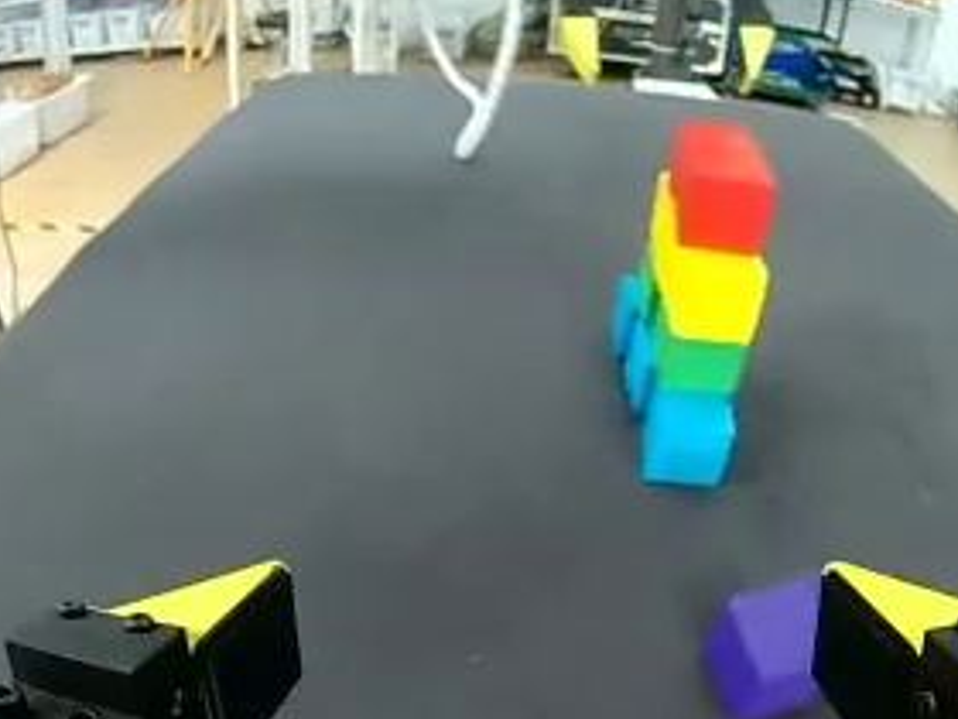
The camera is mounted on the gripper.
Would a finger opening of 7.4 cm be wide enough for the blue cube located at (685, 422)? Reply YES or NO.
YES
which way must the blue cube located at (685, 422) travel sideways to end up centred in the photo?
left
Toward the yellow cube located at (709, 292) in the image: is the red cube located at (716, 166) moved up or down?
down
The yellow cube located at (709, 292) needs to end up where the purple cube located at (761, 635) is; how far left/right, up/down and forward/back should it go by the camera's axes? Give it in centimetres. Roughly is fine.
right by 1 cm, down by 10 cm, back by 7 cm
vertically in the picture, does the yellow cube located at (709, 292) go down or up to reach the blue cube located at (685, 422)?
down
